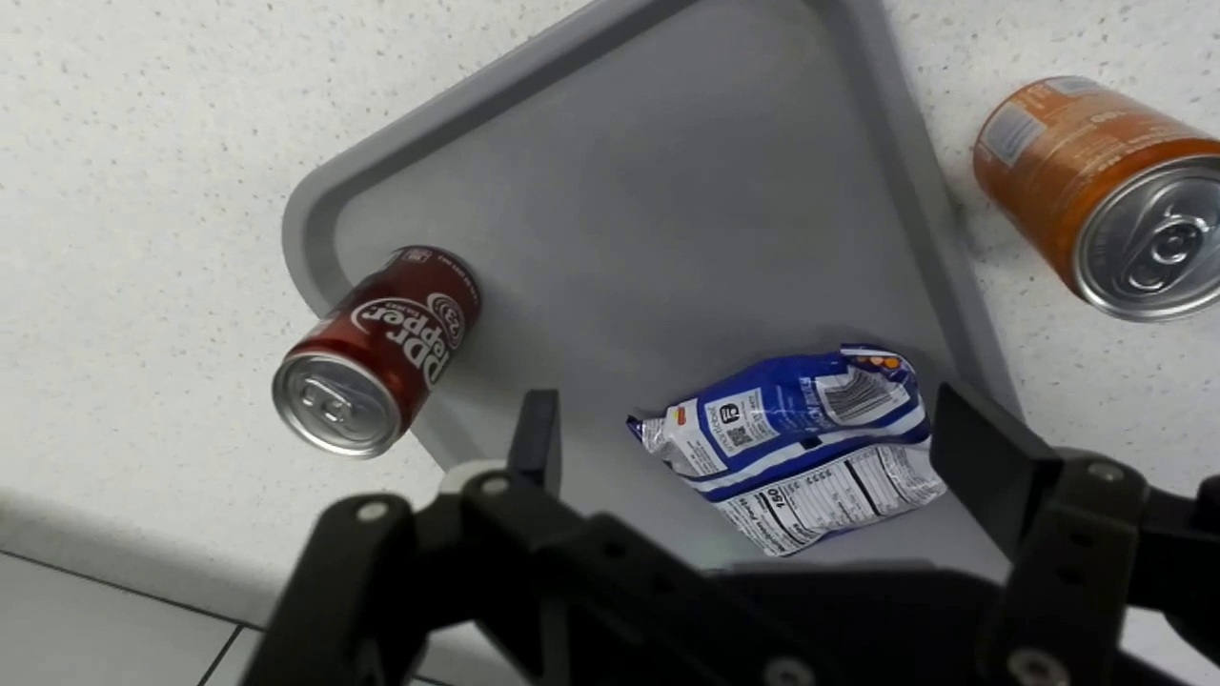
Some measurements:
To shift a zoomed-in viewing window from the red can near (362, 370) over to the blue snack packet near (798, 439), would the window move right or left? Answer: right
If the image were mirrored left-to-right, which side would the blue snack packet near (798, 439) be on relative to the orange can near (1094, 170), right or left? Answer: right
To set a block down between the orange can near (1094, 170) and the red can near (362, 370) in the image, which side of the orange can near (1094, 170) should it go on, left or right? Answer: left
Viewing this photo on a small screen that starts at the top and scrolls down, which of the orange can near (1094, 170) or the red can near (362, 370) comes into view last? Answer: the red can
